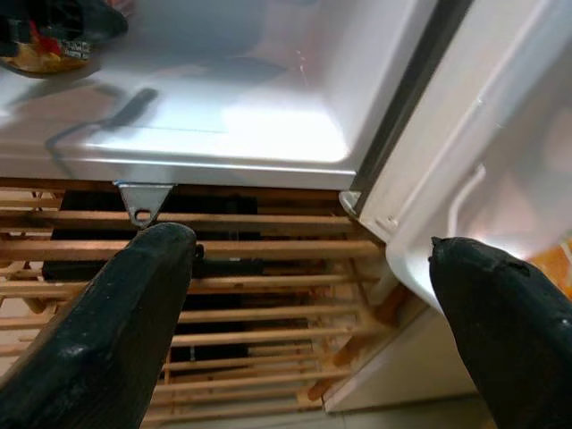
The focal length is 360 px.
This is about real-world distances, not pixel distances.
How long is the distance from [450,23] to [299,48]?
24.1 cm

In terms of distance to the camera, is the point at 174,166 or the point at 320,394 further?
the point at 320,394

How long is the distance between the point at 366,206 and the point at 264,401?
704mm

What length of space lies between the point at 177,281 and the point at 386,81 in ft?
0.762

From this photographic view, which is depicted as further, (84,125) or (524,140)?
(84,125)

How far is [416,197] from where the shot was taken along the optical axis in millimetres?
205

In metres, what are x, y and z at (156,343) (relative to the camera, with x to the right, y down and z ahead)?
(-0.026, 0.027, 0.074)

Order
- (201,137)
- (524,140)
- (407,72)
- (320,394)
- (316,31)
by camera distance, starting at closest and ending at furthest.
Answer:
(524,140) → (407,72) → (201,137) → (316,31) → (320,394)

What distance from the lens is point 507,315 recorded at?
0.229 feet

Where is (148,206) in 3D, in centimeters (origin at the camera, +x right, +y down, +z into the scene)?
(-11.3, -0.3, 30.0)

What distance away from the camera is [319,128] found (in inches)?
13.42

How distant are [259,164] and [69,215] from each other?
16.3cm

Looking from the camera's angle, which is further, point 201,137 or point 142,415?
point 201,137

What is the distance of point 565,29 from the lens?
0.443 feet

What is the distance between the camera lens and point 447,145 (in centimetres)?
18.2

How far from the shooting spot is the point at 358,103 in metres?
0.298

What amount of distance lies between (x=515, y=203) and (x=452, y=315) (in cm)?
13.5

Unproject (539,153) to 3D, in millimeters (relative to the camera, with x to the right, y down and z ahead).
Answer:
(126, -28, 178)

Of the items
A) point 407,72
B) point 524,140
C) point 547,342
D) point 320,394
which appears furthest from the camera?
point 320,394

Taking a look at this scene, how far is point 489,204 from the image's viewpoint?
7.92 inches

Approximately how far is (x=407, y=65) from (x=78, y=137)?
24.9 cm

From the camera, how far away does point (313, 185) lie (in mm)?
332

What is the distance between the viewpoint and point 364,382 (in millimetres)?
645
